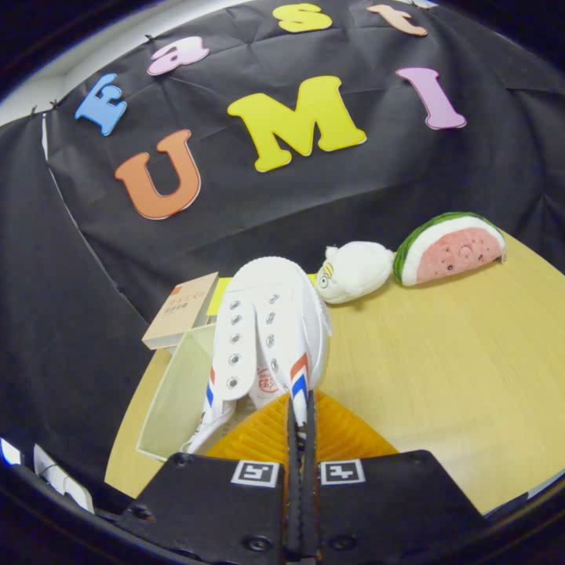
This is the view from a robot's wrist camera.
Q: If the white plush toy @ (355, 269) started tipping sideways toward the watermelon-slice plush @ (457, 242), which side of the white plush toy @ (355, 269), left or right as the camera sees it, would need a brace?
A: Right.
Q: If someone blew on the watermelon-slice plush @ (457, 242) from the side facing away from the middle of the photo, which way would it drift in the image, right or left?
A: Left.
